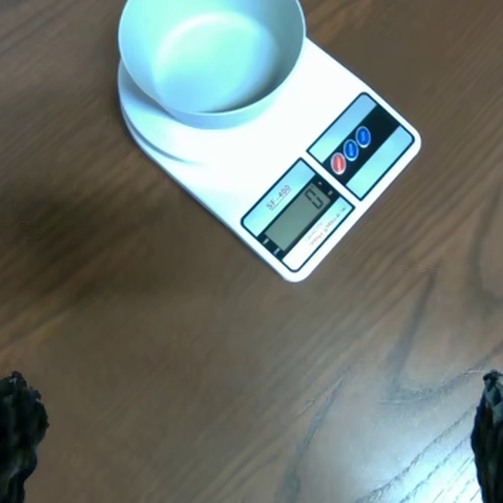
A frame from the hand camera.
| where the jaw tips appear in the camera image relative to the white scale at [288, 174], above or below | below |
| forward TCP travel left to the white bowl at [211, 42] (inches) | 12 |
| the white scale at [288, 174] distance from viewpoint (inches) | 13 |
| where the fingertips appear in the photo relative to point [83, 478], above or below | above |
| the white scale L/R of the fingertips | right |
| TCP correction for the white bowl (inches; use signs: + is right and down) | (-1, -2) |
